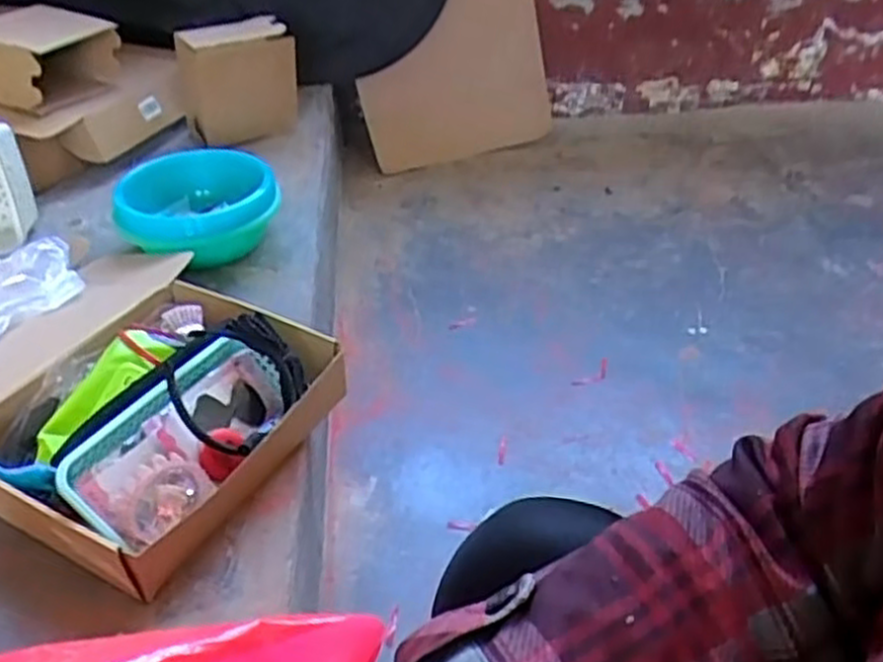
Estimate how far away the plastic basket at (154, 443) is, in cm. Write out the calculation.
Edge pixels: (82, 518), (274, 367)
True size ≈ 24.7 cm
Apparent size = √((274 - 82)² + (518 - 367)²) = 244 px
Focal length ≈ 790 px
Depth = focal length × true size / apparent size = 790 × 24.7 / 244 = 80.0 cm
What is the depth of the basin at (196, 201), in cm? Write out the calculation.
Edge pixels: (111, 205), (280, 205)
True size ≈ 25.7 cm
Apparent size = 280 - 111 = 169 px
Depth = focal length × true size / apparent size = 790 × 25.7 / 169 = 120.1 cm
